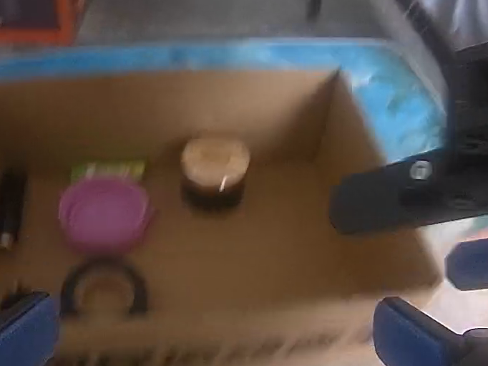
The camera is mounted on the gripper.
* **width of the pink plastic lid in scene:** 3.0 inches
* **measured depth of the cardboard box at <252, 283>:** 16.3 inches
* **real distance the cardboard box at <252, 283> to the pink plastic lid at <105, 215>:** 5.1 inches
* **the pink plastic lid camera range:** 17.2 inches
